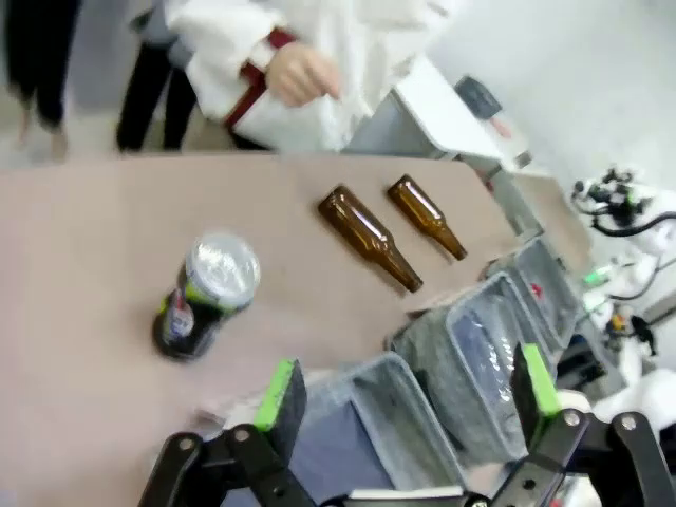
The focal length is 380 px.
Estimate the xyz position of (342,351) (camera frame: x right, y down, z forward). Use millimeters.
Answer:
(5, 111, 456)

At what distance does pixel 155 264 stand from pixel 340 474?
292mm

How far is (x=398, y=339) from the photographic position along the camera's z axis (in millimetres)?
505

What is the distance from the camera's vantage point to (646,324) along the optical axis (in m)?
1.84

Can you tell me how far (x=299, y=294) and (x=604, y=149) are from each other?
3166 mm

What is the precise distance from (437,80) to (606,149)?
2043 millimetres

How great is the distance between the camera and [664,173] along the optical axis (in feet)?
7.09

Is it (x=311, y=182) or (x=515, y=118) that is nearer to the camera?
(x=311, y=182)

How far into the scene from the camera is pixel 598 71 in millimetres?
2401

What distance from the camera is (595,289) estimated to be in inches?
64.97

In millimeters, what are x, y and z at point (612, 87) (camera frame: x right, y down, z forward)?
(2251, -1418, 2351)

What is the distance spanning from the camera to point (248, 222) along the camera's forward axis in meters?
0.47

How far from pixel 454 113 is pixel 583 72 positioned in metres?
2.24

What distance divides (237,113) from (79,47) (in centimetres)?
167.9

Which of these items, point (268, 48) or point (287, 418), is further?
point (268, 48)

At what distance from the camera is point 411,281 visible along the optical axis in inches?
22.17

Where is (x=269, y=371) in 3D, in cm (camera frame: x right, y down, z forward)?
(-7.2, 11.7, 38.6)

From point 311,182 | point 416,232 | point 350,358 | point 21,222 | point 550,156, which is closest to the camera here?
point 21,222

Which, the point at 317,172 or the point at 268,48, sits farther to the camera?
the point at 317,172

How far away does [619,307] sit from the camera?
1845 mm

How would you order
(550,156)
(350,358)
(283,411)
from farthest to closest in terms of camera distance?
(550,156) > (350,358) > (283,411)

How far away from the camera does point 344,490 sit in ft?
1.15

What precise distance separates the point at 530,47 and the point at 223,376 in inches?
123.38
